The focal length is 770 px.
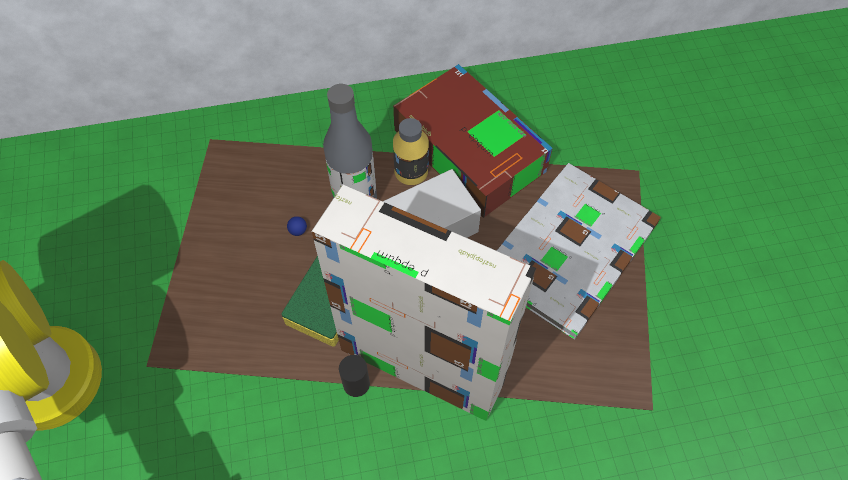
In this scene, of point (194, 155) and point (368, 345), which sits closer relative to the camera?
point (368, 345)

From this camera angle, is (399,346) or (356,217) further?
(399,346)

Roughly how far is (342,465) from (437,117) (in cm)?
48.3

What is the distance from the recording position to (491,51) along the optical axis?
56.58 inches

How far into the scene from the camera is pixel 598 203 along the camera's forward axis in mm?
1059

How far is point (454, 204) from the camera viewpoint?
1008mm

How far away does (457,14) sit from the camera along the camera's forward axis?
1339mm

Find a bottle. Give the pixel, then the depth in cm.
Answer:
[410, 152], 102.9 cm

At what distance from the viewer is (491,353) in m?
0.746

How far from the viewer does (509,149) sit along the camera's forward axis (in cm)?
105.3

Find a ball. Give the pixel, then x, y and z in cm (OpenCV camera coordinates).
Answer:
(296, 226), at (-17.0, -1.8, 103.1)

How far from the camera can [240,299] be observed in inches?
39.58

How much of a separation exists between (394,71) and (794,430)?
0.891m

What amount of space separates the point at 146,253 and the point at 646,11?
3.212ft

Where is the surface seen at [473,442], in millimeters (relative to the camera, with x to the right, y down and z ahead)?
(58, 239, 915)

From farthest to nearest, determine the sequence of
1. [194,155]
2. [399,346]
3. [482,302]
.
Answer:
[194,155] > [399,346] > [482,302]

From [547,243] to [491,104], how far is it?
0.712 feet

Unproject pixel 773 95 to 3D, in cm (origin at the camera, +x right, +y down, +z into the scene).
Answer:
(53.1, -21.9, 117.5)

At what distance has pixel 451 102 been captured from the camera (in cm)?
109.3
